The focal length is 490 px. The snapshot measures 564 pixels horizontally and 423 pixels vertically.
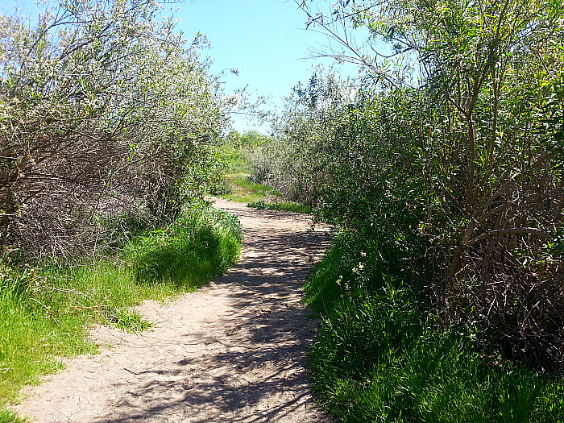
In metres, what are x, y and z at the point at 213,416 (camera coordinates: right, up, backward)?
(-0.58, -1.74, -4.21)

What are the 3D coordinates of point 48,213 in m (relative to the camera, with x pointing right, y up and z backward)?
(-3.06, -0.02, -6.49)

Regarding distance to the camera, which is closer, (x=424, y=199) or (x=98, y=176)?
(x=424, y=199)

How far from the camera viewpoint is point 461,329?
4.66 metres

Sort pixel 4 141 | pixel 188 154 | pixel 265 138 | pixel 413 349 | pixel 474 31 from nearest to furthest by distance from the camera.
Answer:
pixel 474 31 → pixel 413 349 → pixel 4 141 → pixel 188 154 → pixel 265 138

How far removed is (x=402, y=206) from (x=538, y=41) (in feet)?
7.44

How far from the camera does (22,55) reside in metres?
5.38

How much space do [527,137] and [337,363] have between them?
8.74 feet

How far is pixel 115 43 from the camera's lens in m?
6.09

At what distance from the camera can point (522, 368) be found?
4230 mm

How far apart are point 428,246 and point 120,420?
11.5 feet

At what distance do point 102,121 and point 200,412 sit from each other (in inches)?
151

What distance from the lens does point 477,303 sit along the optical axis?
15.5 feet

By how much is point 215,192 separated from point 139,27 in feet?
19.5

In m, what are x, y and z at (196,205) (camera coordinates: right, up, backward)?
(-1.90, 0.12, -10.94)

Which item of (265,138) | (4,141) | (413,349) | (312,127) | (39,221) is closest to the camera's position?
(413,349)

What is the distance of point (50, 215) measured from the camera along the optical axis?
6.54 metres

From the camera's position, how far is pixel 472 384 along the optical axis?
3818 mm

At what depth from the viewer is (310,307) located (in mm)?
7434

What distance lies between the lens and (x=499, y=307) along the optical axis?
4.60 metres

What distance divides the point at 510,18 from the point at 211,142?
7518 millimetres

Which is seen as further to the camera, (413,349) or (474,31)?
(413,349)

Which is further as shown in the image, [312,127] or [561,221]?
[312,127]
